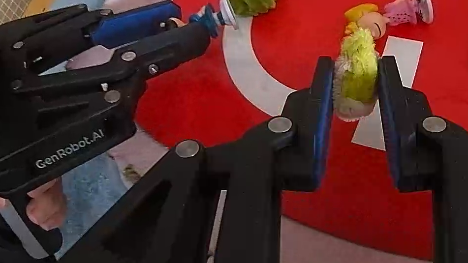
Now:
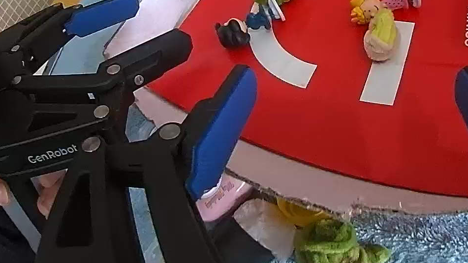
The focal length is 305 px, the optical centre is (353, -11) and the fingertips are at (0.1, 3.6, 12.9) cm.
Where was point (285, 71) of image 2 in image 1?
[263, 98]
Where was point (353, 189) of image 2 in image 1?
[339, 257]
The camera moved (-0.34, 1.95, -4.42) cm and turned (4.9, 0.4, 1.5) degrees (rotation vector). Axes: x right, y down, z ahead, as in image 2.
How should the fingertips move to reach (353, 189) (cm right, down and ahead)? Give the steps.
In image 1: (339, 257)
Lens distortion: too large to triangulate
Depth ≈ 12.1 cm
Right of the camera ≈ 0.0 cm
Down from the camera ≈ 9.4 cm
Offset = (right, down, depth) − fingertips = (0.0, 9.4, 12.1) − (0.1, 3.6, 12.9) = (-0.1, 5.8, -0.8) cm
Between the fingers? no
